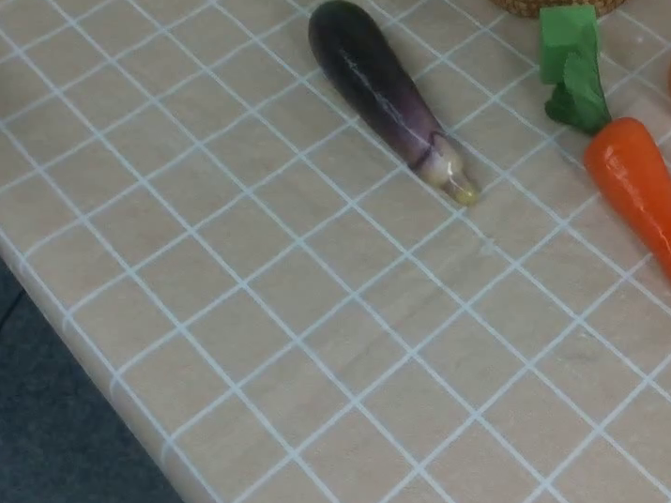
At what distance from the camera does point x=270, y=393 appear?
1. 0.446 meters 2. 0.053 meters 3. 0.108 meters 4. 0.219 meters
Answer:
1
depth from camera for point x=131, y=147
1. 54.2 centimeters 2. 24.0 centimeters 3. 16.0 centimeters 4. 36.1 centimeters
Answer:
1
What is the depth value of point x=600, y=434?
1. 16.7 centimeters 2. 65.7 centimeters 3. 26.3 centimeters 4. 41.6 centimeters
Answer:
4
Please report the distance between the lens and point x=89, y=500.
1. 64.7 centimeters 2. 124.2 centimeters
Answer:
2
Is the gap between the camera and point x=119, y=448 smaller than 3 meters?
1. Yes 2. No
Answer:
1
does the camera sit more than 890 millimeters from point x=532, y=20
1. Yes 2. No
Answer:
2
